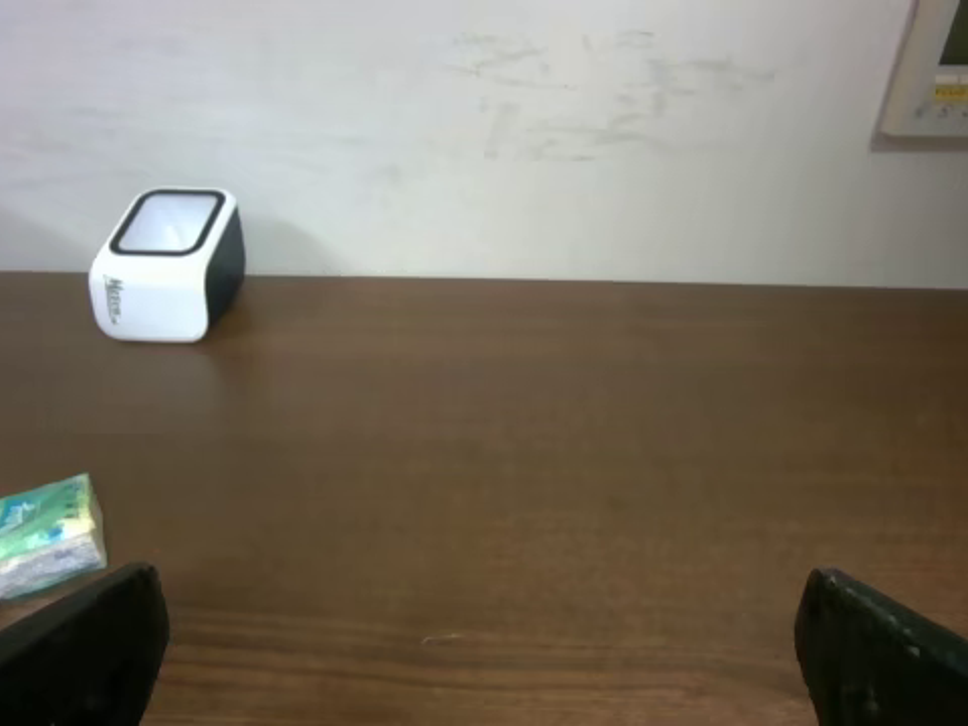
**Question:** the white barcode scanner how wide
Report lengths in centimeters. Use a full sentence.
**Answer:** A gripper closing on the white barcode scanner needs an opening of about 11.5 cm.

